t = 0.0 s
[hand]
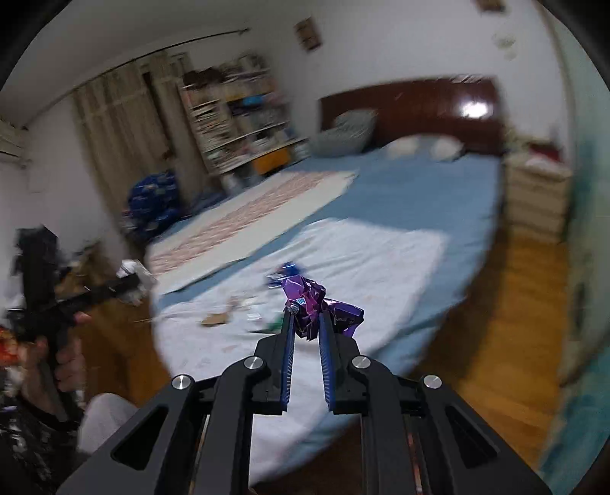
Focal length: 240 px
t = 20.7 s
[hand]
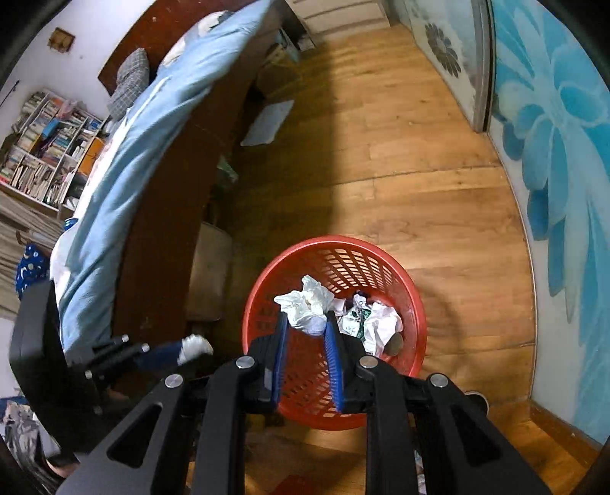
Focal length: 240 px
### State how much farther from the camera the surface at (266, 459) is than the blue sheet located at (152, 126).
Looks like 23.2 cm.

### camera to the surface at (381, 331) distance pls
43.6 cm, roughly.

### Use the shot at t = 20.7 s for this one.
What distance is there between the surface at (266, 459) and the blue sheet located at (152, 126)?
It's about 85.6 cm.

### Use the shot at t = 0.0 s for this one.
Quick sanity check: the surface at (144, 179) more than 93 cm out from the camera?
yes

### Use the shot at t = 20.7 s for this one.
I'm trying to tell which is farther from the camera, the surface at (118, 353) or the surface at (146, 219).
Looks like the surface at (146, 219).

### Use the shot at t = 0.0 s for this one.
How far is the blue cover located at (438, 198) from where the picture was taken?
83.4 cm.

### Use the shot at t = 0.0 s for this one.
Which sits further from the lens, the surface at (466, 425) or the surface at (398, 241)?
I'd go with the surface at (398, 241).

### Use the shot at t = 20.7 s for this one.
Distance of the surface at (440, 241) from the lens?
Depth: 48.3 cm.

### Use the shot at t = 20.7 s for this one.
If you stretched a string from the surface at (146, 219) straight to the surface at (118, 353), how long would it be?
The distance is about 22.1 cm.

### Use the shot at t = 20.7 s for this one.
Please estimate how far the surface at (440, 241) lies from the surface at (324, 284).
~29.1 cm

